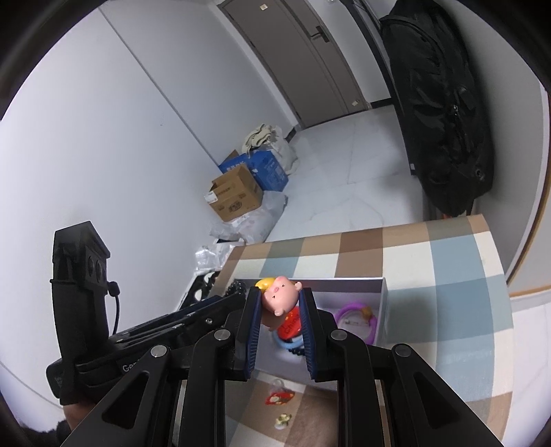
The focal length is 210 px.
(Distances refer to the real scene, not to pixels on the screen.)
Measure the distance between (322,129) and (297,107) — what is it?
1.557 feet

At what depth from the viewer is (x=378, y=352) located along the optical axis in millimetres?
69

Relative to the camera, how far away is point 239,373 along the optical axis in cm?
6.5

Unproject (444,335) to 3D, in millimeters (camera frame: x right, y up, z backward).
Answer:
(154, -92, -141)

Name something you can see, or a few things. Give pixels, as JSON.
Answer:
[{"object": "purple ring", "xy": [354, 321]}]

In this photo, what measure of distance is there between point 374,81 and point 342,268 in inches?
91.74

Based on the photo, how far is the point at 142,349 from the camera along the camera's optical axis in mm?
88

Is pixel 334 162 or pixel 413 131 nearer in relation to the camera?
pixel 413 131

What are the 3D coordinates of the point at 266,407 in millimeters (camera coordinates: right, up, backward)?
(-16, -186, -179)

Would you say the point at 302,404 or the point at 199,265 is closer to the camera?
the point at 302,404

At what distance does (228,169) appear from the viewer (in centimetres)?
131.6

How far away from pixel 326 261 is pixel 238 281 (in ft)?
0.405

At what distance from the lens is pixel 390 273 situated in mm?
225

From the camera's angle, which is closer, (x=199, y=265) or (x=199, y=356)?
(x=199, y=356)

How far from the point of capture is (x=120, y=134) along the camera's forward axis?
0.762 meters

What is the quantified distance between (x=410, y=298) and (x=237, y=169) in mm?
1113

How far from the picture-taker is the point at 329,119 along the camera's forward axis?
2.162 meters

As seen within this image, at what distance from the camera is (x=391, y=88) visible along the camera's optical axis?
2.021 ft
